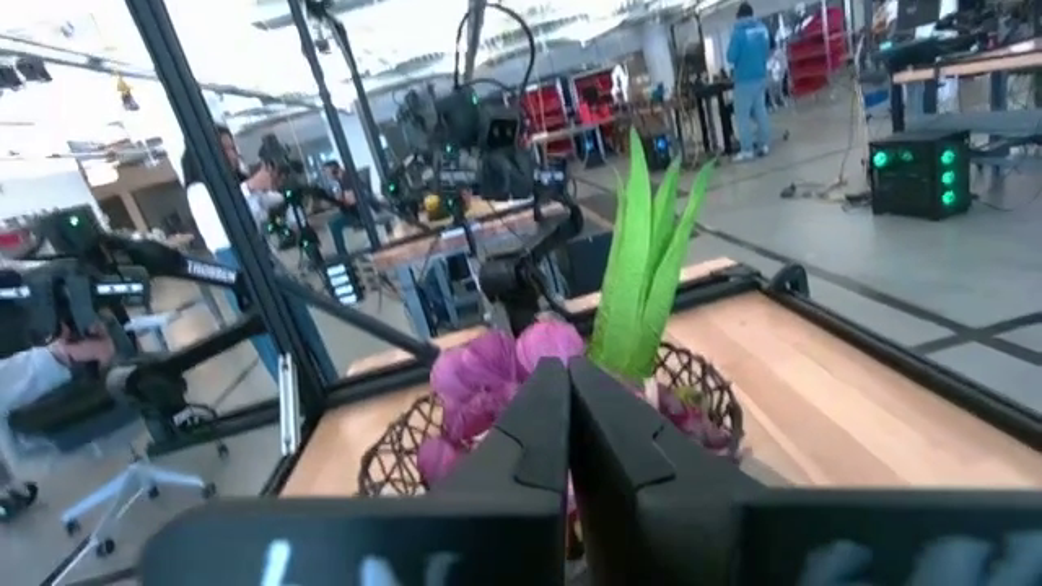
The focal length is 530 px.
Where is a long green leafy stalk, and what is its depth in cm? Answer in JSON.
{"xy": [648, 243], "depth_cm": 49.5}
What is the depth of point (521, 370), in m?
0.42
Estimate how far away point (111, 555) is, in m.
2.20
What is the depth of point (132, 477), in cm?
248.6
